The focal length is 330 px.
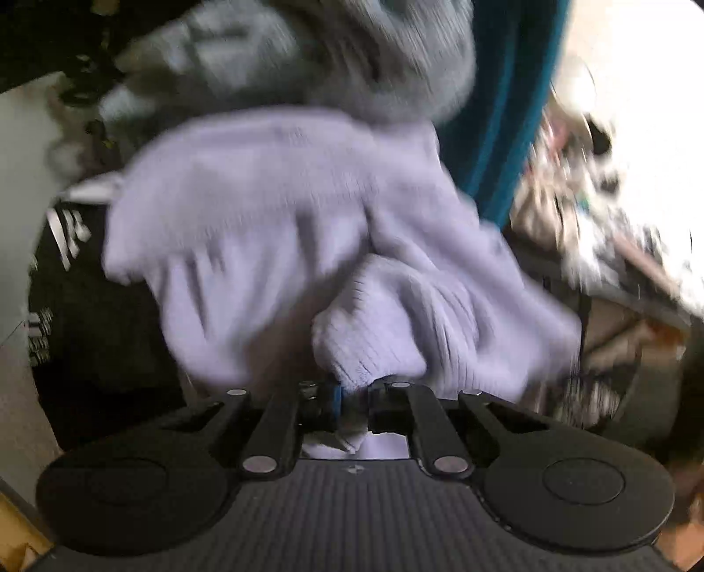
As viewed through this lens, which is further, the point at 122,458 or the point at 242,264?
the point at 242,264

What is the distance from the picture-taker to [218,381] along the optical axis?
159 millimetres

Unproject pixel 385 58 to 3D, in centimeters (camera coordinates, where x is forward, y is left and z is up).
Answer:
(19.1, -2.2, 16.3)

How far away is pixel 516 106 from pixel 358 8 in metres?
0.23

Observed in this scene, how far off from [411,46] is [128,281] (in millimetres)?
250

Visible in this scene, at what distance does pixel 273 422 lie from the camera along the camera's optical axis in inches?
2.94

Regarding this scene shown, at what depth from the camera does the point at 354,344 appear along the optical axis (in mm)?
121

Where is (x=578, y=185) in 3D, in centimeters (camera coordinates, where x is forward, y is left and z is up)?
(69.3, -59.3, 27.3)

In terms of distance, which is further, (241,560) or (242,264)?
(242,264)

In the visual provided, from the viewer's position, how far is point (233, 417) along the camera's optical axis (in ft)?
0.25

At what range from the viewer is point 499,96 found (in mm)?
290

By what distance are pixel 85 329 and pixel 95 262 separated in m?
0.05

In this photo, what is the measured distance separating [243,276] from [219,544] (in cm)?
14.9

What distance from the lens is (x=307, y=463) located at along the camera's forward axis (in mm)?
61

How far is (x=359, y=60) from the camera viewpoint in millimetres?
198

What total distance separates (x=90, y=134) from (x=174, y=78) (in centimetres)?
110.8

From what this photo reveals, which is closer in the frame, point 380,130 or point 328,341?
point 328,341

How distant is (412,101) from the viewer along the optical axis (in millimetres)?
224

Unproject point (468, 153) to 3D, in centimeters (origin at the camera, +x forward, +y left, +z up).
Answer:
(35.2, -13.5, 16.1)

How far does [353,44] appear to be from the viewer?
18.6 cm

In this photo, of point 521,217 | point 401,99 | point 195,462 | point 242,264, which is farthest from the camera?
point 521,217

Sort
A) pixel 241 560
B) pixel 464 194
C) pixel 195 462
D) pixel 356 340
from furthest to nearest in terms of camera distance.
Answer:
pixel 464 194 > pixel 356 340 > pixel 195 462 > pixel 241 560

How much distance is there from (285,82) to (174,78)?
9.3 centimetres
